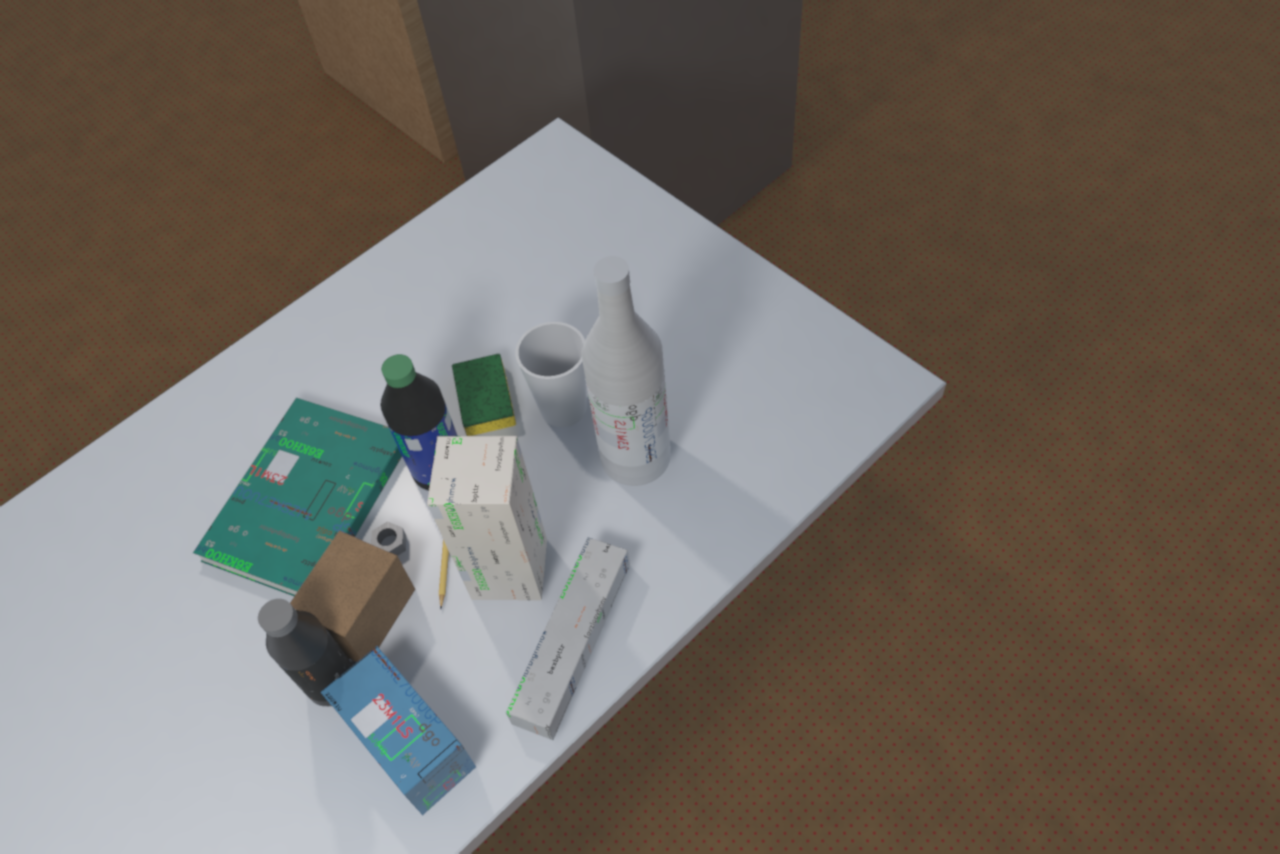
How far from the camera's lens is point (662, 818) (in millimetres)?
1783

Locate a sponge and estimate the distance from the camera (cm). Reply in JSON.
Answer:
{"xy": [483, 395], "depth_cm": 121.8}

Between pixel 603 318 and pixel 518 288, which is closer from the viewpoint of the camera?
pixel 603 318

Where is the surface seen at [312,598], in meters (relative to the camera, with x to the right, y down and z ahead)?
(-0.306, 0.160, 1.039)

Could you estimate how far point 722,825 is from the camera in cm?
177.2

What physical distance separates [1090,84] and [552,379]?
2.058 m

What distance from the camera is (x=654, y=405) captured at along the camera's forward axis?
1066mm

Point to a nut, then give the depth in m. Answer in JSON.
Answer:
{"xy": [386, 532], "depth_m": 1.151}

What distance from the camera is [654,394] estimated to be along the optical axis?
1.052 m

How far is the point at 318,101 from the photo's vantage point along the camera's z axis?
2.790m

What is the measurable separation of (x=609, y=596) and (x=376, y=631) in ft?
0.746

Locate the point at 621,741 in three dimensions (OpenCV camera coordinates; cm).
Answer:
(-3.1, 52.5, 185.6)

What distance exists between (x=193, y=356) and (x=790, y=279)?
154.5cm

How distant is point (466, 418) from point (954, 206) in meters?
1.609

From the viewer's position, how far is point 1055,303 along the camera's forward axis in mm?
2295

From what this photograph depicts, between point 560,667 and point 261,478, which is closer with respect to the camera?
point 560,667

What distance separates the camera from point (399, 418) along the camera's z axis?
42.28 inches

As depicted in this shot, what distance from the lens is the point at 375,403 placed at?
4.110 ft

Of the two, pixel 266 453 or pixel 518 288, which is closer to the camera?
pixel 266 453
